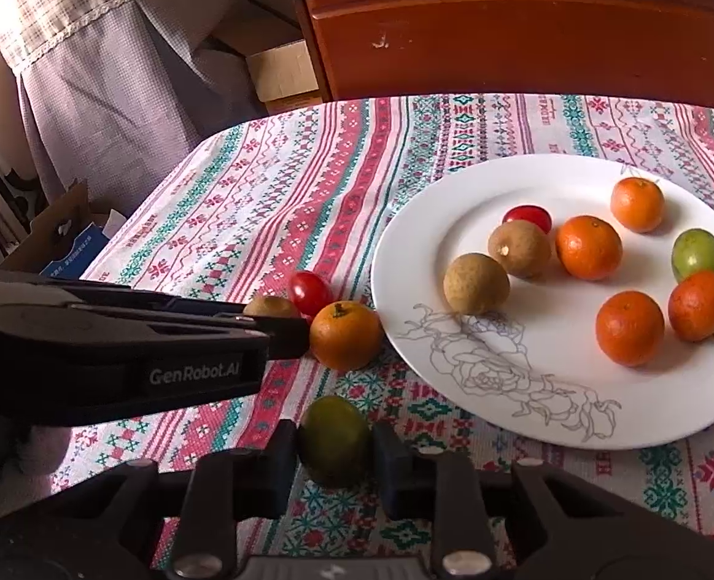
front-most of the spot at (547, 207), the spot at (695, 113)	The spot at (547, 207)
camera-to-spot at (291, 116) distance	400 mm
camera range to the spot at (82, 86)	486 mm
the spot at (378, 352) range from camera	201 mm
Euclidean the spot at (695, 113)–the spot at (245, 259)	385 mm
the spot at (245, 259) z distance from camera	274 mm
